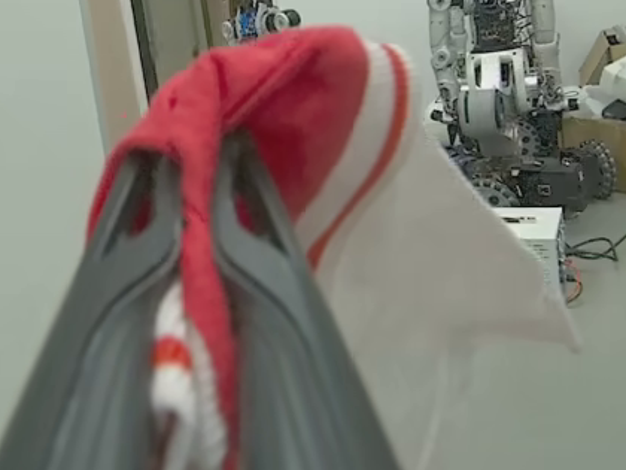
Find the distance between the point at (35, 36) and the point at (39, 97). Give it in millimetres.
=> 79mm or so.
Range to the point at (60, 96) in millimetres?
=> About 903mm from the camera.
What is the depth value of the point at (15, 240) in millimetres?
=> Roughly 821mm from the viewpoint.
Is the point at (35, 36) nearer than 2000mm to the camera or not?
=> yes
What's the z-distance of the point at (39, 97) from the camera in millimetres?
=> The depth is 858mm.
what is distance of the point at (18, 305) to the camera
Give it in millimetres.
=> Approximately 829mm.
